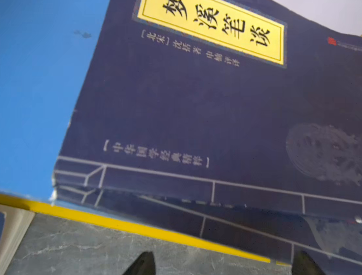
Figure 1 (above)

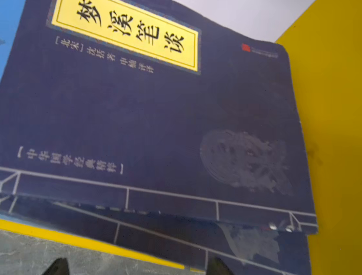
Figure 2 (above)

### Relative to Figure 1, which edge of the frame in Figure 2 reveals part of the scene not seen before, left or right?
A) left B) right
B

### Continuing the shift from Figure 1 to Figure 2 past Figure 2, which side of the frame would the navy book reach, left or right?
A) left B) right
A

